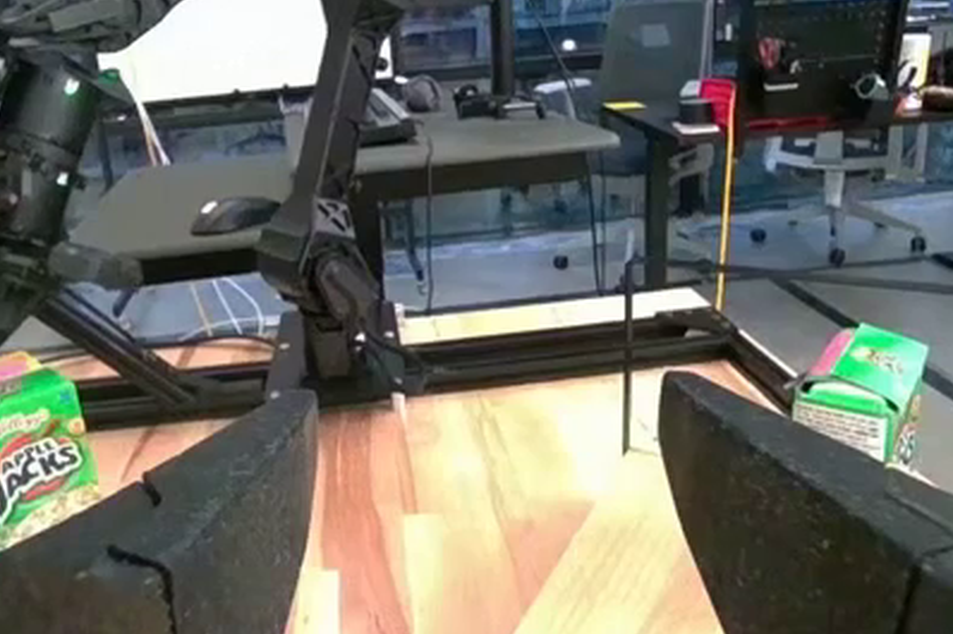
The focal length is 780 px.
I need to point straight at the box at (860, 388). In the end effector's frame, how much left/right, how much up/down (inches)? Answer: You'd move 7.0 in right and 4.2 in down.
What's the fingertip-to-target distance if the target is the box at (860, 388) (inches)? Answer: It measures 11.3 in.
